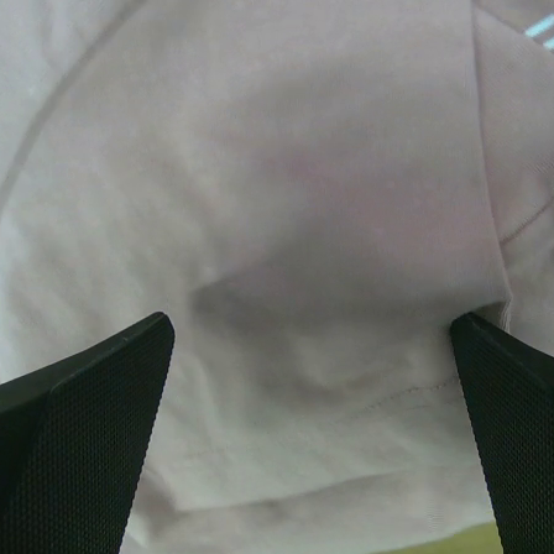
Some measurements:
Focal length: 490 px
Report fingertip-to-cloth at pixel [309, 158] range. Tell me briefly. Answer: 0.050 m, roughly.
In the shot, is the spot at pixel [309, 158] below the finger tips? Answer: No.
